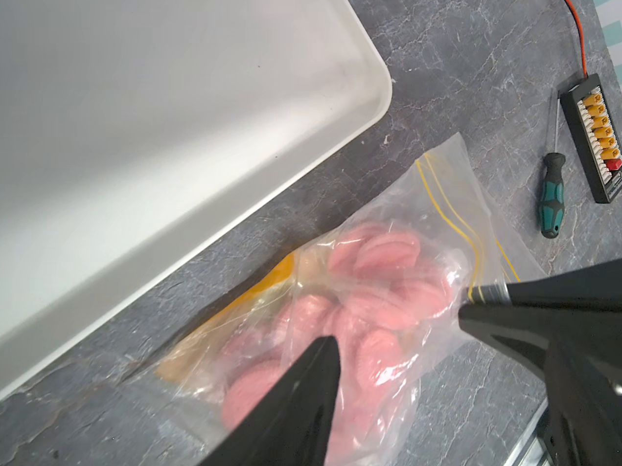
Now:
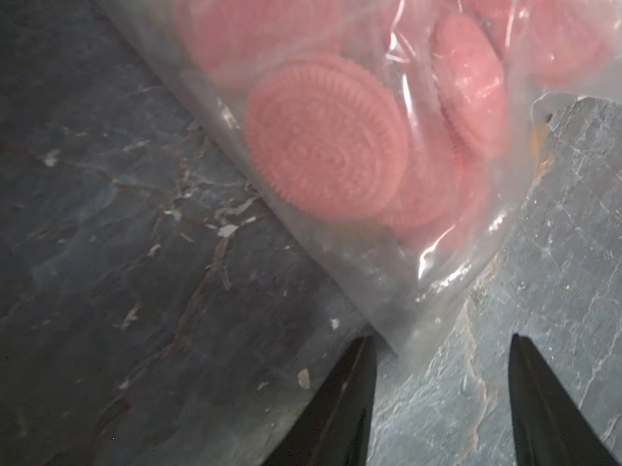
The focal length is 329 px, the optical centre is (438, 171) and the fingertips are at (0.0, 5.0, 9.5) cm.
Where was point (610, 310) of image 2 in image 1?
[467, 395]
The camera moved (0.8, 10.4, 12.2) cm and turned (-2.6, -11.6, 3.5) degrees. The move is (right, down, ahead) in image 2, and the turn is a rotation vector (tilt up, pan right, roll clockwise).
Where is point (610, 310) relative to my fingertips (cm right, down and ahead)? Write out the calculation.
In image 1: (467, 395)
Lens distortion: small, but non-square pixels can throw off triangulation
Depth by eye ~ 16.9 cm
Right of the camera ~ 8.8 cm
Down from the camera ~ 6.7 cm
Offset = (right, down, depth) - fingertips = (8.8, 6.7, 16.9) - (0.0, 5.0, 9.5) = (8.8, 1.7, 7.4) cm
Between the fingers? no
